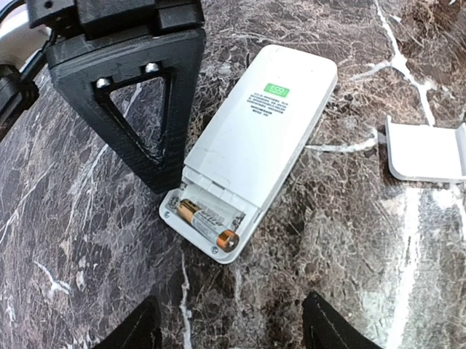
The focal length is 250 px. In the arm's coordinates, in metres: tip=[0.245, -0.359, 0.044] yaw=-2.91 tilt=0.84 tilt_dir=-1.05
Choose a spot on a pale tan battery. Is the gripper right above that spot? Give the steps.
Pale tan battery: pixel (199, 218)
Spot straight below the gripper: (252, 298)
Error right in the image ≈ -0.024 m
Error up in the image ≈ 0.044 m
Image right, in the arm's axes = (cos(yaw), sin(yaw)) = (cos(-2.91), sin(-2.91)) = (-0.973, -0.230)
Image up, in the arm's axes = (-sin(yaw), cos(yaw)) = (0.230, -0.973)
Move = error right × image right + error up × image up = -0.024 × (-0.973, -0.230) + 0.044 × (0.230, -0.973) = (0.033, -0.037) m
New position = tip + move = (0.245, -0.359) + (0.033, -0.037) = (0.278, -0.396) m
Length of the move = √(0.033² + (-0.037)²) = 0.050 m
Lined up (within 0.02 m)? 0.050 ≥ 0.02, so no
